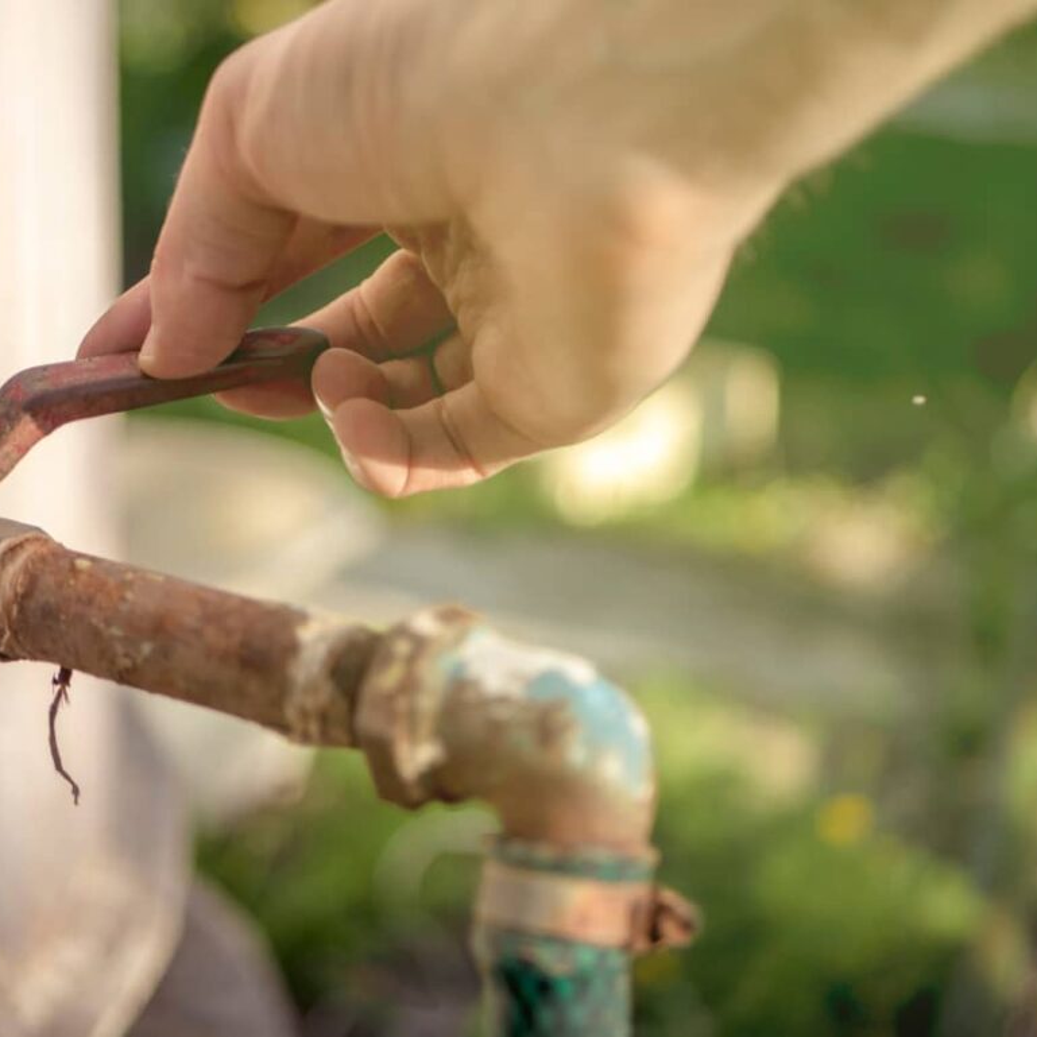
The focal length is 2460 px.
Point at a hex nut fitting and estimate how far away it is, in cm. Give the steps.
Pixel: (409, 701)
Opposite edges: (386, 798), (429, 610)
Size in pixels = √((429 - 386)² + (798 - 610)²) = 193 px
True size ≈ 3.6 cm
Distance from the camera = focal length · true size / size in pixels = 2460 · 3.6 / 193 = 45.9 cm
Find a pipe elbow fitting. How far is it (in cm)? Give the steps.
Pixel: (509, 735)
Opposite edges: (370, 669), (654, 807)
Size in pixels = √((654 - 370)² + (807 - 669)²) = 316 px
True size ≈ 6.0 cm
Distance from the camera = focal length · true size / size in pixels = 2460 · 6.0 / 316 = 46.7 cm
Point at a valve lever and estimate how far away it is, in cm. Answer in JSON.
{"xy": [30, 414], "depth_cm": 50.0}
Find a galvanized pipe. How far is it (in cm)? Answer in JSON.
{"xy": [180, 639], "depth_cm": 47.0}
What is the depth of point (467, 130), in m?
0.447
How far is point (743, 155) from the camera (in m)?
0.435
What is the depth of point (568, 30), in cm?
43.2
